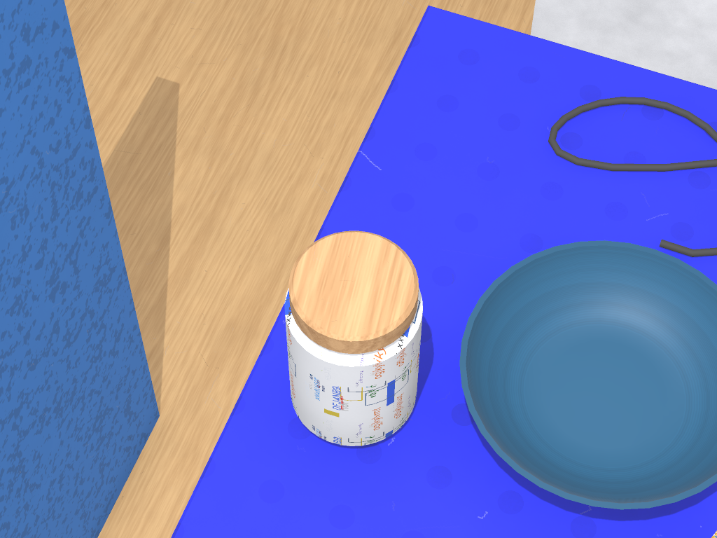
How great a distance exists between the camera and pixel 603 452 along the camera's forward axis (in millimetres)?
750

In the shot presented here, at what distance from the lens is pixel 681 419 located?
759 mm

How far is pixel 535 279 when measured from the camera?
0.781 m

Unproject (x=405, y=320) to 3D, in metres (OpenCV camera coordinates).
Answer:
(0.020, 0.022, 0.674)

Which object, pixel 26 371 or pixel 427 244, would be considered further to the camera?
pixel 26 371

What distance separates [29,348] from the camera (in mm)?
1196

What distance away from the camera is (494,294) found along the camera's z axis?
76.8 centimetres

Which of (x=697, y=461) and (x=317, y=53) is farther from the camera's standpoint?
(x=317, y=53)

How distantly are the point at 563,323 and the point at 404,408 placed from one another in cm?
10.1

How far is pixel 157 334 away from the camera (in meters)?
1.636

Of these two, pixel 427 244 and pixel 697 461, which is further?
pixel 427 244

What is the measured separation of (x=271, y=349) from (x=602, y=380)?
166 mm

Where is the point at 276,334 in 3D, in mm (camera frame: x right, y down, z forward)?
(-41, 33, 789)

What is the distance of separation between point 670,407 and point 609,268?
77mm

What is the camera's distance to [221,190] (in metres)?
1.736

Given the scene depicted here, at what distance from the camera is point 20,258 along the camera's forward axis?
1.127 meters

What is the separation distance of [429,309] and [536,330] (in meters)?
0.056
